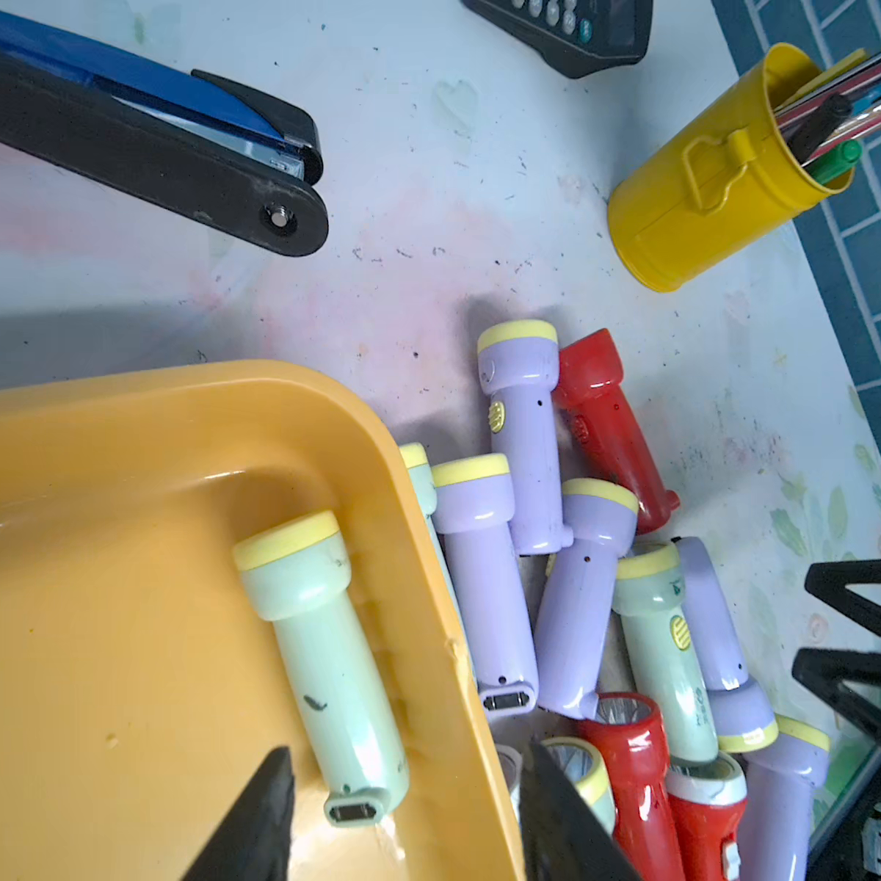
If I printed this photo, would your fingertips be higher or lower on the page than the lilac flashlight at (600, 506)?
Lower
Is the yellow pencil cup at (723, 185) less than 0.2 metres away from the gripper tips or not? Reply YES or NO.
NO
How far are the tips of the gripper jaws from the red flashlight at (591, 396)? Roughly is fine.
0.25 metres
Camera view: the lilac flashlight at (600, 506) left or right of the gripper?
Right
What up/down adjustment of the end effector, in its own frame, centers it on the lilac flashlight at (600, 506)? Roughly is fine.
0.05 metres down
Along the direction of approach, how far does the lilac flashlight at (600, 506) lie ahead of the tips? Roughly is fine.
0.18 metres
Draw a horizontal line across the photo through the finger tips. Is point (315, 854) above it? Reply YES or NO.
NO
